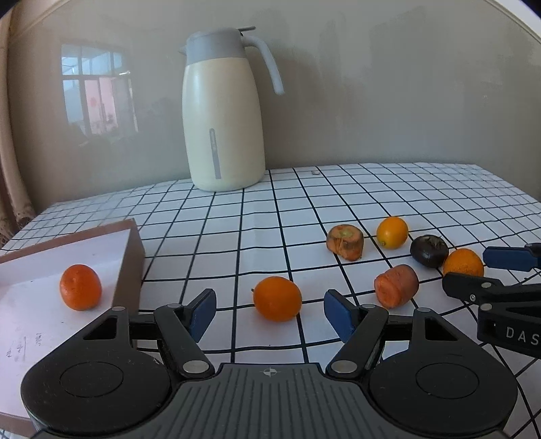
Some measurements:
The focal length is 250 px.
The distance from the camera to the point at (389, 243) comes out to 9.1 in.
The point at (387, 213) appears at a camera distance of 12.2 in.
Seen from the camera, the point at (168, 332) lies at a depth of 3.0 in.
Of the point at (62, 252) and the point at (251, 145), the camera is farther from the point at (251, 145).
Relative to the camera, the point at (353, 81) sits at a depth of 17.0 in.
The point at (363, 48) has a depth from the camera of 15.5 in.
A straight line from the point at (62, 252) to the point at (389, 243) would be 14.2 in long.
